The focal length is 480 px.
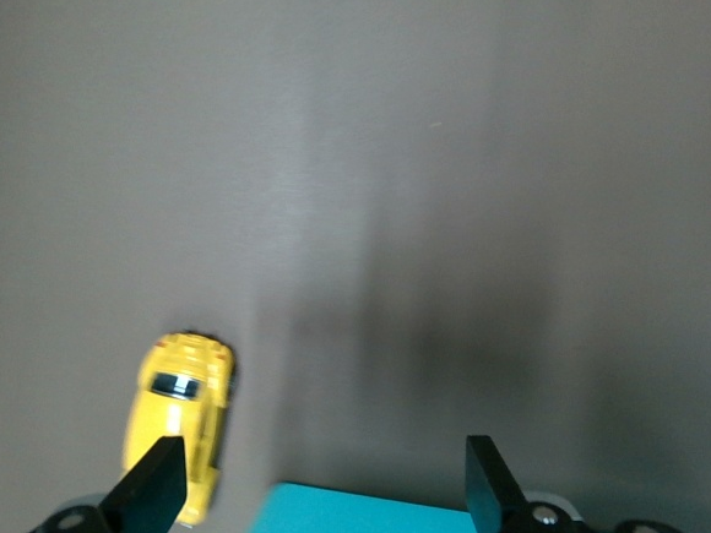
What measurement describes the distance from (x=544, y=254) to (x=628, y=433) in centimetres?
11.4

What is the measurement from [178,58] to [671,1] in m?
0.261

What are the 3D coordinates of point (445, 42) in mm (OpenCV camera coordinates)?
(48, -118, 249)

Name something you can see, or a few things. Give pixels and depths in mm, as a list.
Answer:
- car (183, 418): 248 mm

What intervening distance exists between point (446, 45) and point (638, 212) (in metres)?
0.137

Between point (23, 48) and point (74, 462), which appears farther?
point (74, 462)

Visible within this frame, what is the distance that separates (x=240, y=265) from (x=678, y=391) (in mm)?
256

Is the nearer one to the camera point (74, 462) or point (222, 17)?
point (222, 17)

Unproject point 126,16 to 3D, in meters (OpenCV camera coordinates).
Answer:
(-0.122, -0.134, 0.252)

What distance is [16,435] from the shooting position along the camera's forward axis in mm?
278

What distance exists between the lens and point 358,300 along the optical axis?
0.867ft

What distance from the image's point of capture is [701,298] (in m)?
0.259

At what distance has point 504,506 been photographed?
11.3cm

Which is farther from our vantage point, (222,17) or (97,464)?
(97,464)

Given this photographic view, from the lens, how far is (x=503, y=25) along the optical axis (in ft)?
0.812

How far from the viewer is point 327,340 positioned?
10.51 inches

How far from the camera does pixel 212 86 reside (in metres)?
0.255

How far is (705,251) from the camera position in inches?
10.10
